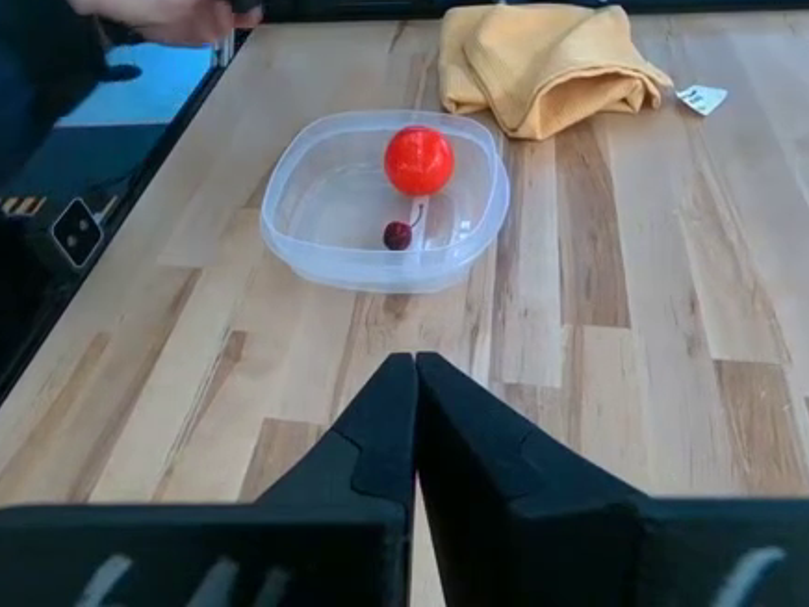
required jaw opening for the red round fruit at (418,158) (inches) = 2.1
